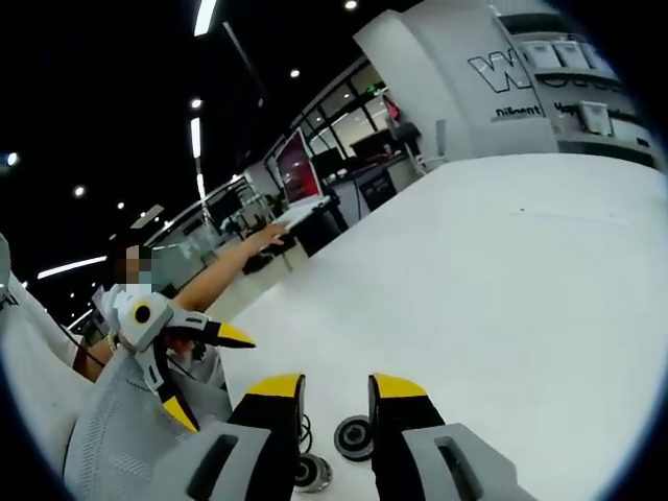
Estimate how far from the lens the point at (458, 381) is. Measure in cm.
15.9 centimeters
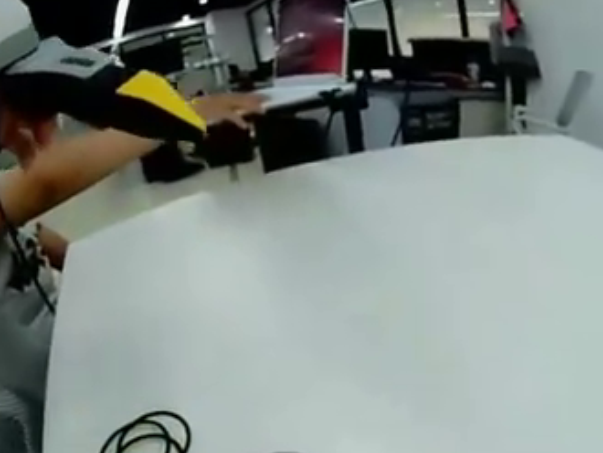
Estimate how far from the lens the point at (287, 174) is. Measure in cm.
57.5 centimeters
